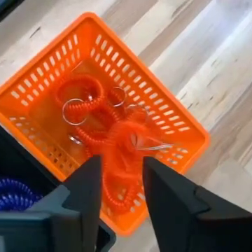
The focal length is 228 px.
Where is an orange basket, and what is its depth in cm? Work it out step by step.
Position in the image: (173, 111)
Endpoints: (52, 173), (152, 73)
Size in pixels = √((152 − 52)² + (173 − 73)²) = 141 px
Physical size ≈ 11.5 cm
Distance = focal length × physical size / size in pixels = 228 × 11.5 / 141 = 18.6 cm
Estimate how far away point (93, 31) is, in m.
0.20
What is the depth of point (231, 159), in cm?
26.2
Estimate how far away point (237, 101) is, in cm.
27.0
